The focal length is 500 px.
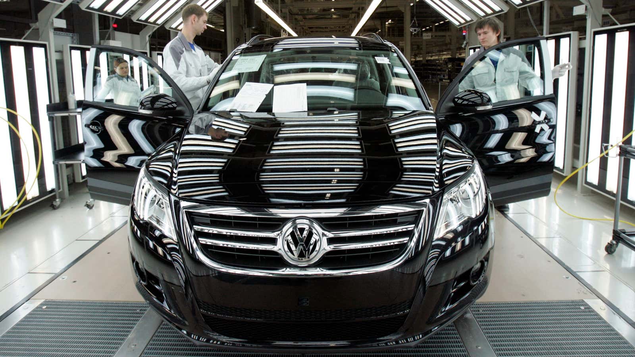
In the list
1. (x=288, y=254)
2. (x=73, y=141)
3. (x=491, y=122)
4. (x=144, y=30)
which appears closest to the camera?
(x=288, y=254)

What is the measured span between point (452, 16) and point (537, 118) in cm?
624

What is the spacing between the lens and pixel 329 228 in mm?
1570

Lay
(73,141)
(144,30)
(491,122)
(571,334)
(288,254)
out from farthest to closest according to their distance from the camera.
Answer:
1. (144,30)
2. (73,141)
3. (491,122)
4. (571,334)
5. (288,254)

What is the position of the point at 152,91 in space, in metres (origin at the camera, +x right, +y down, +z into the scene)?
(-1.12, -0.59, 3.43)

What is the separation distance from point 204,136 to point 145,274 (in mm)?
622

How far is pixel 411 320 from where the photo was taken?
163 cm

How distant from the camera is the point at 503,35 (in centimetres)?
711

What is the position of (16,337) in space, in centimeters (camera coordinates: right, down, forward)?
(-136, 72, 227)

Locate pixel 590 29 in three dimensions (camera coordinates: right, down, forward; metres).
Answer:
(2.47, -1.35, 4.53)

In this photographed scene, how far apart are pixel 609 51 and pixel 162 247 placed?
4.20 meters

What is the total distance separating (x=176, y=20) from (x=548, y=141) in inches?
248

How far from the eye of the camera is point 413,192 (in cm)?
165

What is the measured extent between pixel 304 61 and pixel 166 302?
1581 mm

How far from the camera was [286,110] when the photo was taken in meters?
2.50

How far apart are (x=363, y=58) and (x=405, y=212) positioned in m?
1.49

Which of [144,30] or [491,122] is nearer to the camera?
[491,122]

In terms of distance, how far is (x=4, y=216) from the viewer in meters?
3.70

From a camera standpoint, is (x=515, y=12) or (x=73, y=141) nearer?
(x=73, y=141)

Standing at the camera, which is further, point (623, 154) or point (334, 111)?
point (623, 154)

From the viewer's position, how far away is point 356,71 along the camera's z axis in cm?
273

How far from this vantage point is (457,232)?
1.66m

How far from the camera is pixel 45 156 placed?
4.43 metres
